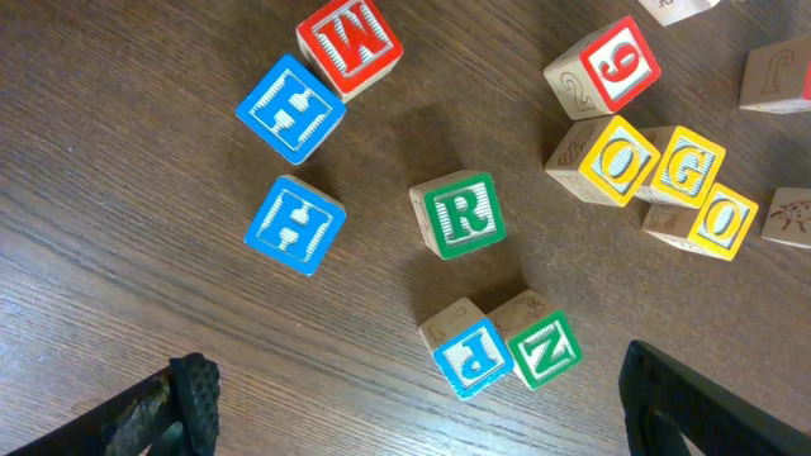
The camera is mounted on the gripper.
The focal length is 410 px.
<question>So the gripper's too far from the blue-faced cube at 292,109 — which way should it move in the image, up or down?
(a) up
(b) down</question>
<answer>a</answer>
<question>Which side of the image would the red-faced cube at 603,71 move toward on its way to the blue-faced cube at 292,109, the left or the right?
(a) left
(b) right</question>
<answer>a</answer>
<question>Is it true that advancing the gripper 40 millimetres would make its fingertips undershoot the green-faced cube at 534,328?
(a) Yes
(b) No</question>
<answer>a</answer>
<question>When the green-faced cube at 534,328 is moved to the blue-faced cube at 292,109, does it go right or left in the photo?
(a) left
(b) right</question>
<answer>a</answer>
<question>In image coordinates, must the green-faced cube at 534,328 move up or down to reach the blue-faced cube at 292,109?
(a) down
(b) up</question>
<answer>b</answer>
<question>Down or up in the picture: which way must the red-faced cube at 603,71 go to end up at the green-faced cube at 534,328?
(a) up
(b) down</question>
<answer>b</answer>
